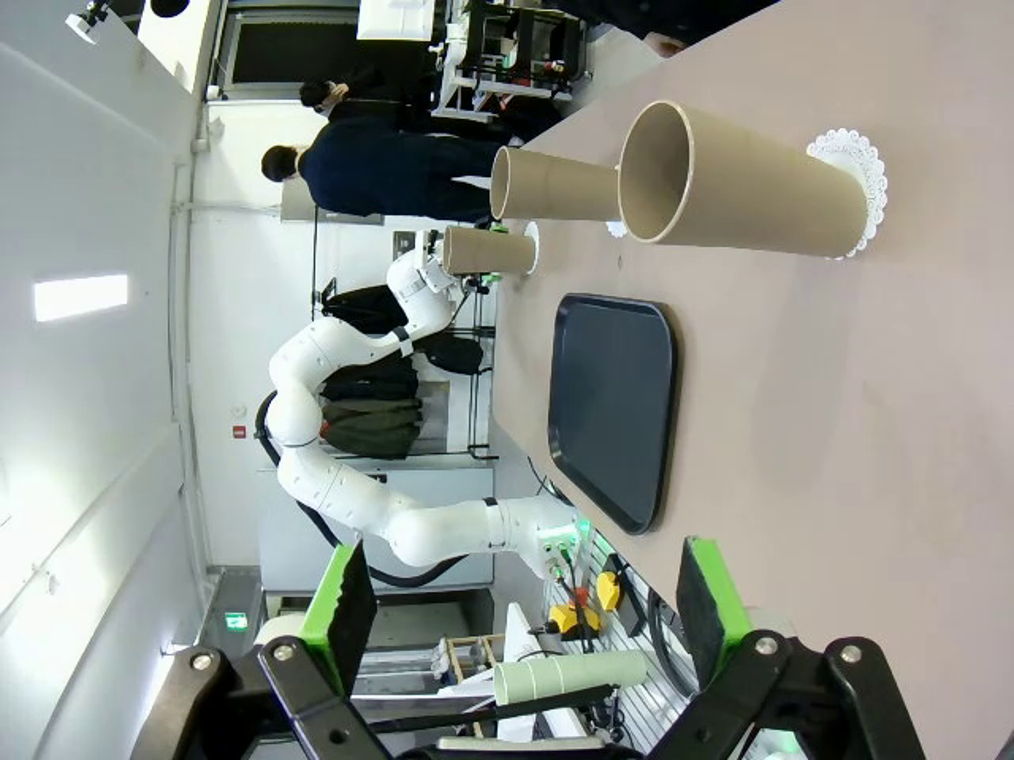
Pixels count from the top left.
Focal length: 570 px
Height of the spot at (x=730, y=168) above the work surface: 132 millimeters.
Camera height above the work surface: 322 millimeters.
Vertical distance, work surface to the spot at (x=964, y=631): 0 millimeters.
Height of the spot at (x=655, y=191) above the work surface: 134 millimeters.
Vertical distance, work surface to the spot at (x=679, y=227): 153 millimeters.
